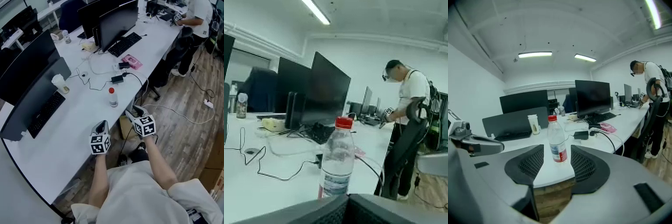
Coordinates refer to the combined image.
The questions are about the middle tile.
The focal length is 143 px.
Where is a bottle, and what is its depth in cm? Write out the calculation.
Position in the image: (335, 162)
Endpoints: (323, 155), (353, 160)
Size in the image = √((353 - 323)² + (160 - 155)²) = 30 px
True size ≈ 5.7 cm
Distance from the camera = focal length × true size / size in the image = 143 × 5.7 / 30 = 27.2 cm
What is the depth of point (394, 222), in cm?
6.0
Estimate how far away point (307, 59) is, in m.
4.006
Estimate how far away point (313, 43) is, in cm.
395.9
